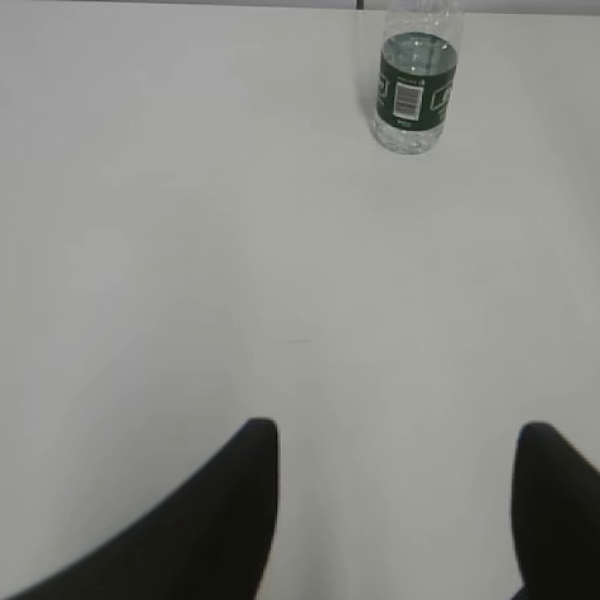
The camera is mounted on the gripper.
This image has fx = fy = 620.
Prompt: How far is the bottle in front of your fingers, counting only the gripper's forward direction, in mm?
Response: 404 mm.

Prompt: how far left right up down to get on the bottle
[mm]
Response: Right by 19 mm; up by 83 mm.

